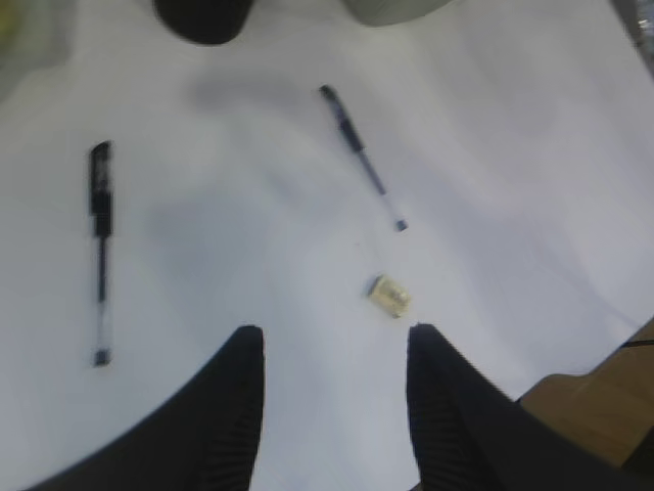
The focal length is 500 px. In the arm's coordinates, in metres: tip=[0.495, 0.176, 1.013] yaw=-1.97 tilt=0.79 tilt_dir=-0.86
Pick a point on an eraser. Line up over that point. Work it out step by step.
Eraser: at (389, 296)
Spot straight below the gripper: (176, 384)
Error right in the picture ≈ 0.167 m
Error up in the picture ≈ 0.074 m
Picture right, in the arm's axes = (cos(yaw), sin(yaw)) = (cos(-1.97), sin(-1.97)) = (-0.389, -0.921)
Picture up, in the arm's axes = (-sin(yaw), cos(yaw)) = (0.921, -0.389)
Move = error right × picture right + error up × picture up = 0.167 × (-0.389, -0.921) + 0.074 × (0.921, -0.389) = (0.003, -0.183) m
New position = tip + move = (0.495, 0.176) + (0.003, -0.183) = (0.498, -0.007) m
Distance to move = √(0.003² + (-0.183)²) = 0.183 m
Lined up before moving (within 0.02 m)? 0.183 ≥ 0.02, so no
